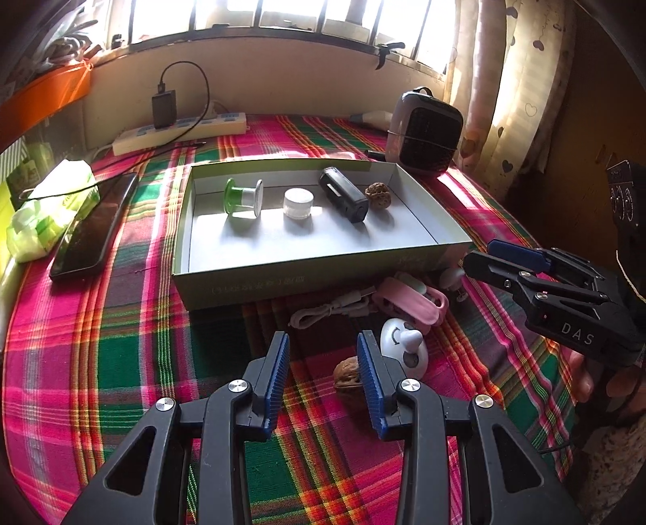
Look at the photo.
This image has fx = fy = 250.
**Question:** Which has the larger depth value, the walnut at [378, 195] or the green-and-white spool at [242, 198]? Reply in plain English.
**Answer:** Between the walnut at [378, 195] and the green-and-white spool at [242, 198], the one lying at greater depth is the walnut.

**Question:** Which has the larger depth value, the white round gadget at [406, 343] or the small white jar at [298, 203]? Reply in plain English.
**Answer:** Between the white round gadget at [406, 343] and the small white jar at [298, 203], the one lying at greater depth is the small white jar.

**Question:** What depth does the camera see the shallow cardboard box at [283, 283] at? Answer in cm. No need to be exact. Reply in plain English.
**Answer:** The range from the camera to the shallow cardboard box at [283, 283] is 15 cm.

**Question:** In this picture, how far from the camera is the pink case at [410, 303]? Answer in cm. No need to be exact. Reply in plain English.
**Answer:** The pink case at [410, 303] has a depth from the camera of 16 cm.

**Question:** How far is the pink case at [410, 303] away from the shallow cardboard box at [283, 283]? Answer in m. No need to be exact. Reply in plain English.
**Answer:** As the crow flies, the pink case at [410, 303] to the shallow cardboard box at [283, 283] is 0.08 m.

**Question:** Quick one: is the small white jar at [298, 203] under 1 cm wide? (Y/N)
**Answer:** N

